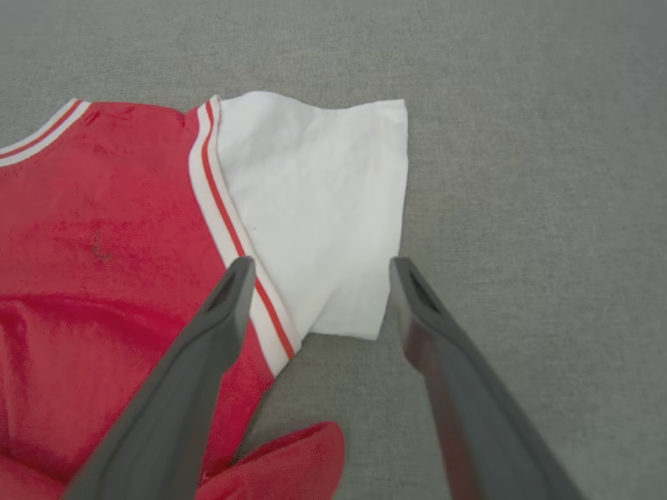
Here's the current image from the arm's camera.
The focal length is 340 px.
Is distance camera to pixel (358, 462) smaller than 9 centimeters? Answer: No
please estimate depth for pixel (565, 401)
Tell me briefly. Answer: Roughly 16.5 centimeters.
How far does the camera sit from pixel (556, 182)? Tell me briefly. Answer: Around 19.8 centimeters.
